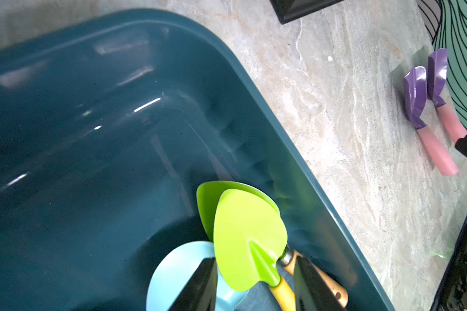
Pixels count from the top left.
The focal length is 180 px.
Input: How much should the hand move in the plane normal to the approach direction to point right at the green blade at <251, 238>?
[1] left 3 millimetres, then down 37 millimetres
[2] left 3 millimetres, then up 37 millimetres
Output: [1]
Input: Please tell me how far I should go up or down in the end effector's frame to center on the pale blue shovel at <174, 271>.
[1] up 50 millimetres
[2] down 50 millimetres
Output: [2]
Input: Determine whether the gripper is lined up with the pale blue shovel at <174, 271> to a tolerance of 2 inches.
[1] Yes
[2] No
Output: [2]
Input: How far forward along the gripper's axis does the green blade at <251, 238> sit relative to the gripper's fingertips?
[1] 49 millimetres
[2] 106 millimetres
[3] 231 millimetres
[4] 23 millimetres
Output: [1]
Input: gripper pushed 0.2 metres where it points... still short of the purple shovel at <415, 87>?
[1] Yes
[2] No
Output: [1]
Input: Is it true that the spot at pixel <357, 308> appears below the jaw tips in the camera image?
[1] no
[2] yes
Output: [2]
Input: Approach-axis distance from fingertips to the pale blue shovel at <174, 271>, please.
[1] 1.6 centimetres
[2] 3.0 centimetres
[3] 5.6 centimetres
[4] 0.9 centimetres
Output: [2]
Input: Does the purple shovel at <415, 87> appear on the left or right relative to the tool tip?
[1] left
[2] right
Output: [2]
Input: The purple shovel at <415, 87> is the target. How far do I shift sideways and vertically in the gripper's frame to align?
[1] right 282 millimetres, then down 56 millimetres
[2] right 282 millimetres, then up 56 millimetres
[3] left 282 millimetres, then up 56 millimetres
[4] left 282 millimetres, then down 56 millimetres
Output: [2]
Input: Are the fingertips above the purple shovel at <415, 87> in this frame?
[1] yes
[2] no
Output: [2]
